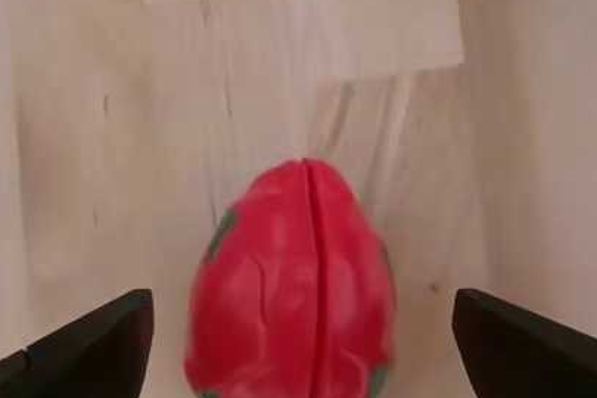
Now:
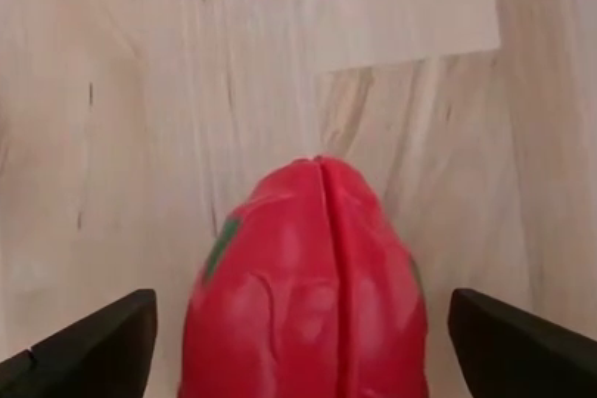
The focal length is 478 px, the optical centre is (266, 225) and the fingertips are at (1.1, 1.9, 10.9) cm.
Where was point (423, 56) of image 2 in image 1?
[397, 71]
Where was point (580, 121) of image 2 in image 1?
[532, 129]
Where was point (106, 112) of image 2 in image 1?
[120, 121]
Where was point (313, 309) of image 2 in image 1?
[297, 284]
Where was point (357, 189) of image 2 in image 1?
[336, 186]
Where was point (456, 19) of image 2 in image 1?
[425, 40]
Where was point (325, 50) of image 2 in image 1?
[312, 66]
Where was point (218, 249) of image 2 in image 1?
[218, 236]
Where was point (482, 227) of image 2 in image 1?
[448, 220]
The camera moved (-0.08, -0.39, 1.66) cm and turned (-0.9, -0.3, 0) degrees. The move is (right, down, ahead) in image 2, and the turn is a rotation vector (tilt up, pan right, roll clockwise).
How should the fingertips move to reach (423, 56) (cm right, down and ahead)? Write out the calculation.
In image 1: (397, 71)
Lens distortion: small
With the camera's turn undone = (397, 71) rotated by (0.9, 0.3, 0) degrees = (400, 62)
Shift in x = 400 - 423 = -23 px
Pixels from centre = 400 - 266 = 134 px
Depth = (focal length × move right - pixels from centre × move ahead) / shift = (478 × (-0.08) - 134 × 1.66) / (-23) = (-38.24 - 222.44) / (-23) = -260.68 / (-23) = 11.3 cm
Right of the camera = (x - centre x) × depth / focal length = (423 - 266) × 11.3 / 478 = 3.7 cm
Down from the camera = (y - centre y) × depth / focal length = (56 - 225) × 11.3 / 478 = -4.0 cm
Offset = (right, down, depth) - fingertips = (3.7, -4.0, 11.3) - (1.1, 1.9, 10.9) = (2.6, -5.9, 0.4) cm
Would closing now pinch that exact spot? no
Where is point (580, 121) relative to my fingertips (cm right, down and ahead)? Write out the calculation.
In image 1: (532, 129)
Lens distortion: small
With the camera's turn undone = (532, 129) rotated by (0.9, 0.3, 0) degrees = (536, 121)
Shift in x = 536 - 580 = -44 px
Pixels from centre = 536 - 266 = 270 px
Depth = (focal length × move right - pixels from centre × move ahead) / shift = (478 × (-0.08) - 270 × 1.66) / (-44) = (-38.24 - 448.2) / (-44) = -486.44 / (-44) = 11.1 cm
Right of the camera = (x - centre x) × depth / focal length = (580 - 266) × 11.1 / 478 = 7.3 cm
Down from the camera = (y - centre y) × depth / focal length = (121 - 225) × 11.1 / 478 = -2.4 cm
Offset = (right, down, depth) - fingertips = (7.3, -2.4, 11.1) - (1.1, 1.9, 10.9) = (6.2, -4.3, 0.2) cm
Would closing now pinch that exact spot? no
